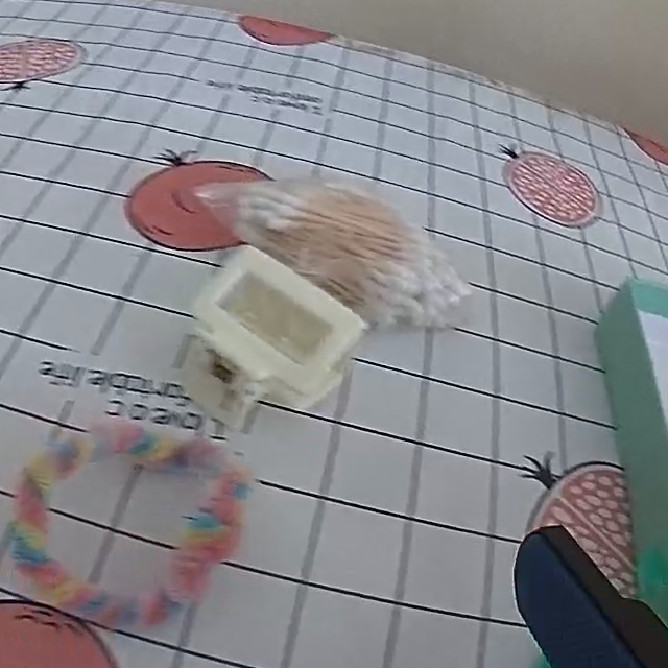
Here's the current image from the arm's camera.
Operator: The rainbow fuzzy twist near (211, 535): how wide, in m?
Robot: 0.059 m
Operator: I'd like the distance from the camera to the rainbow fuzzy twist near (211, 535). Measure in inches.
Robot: 6.4 in
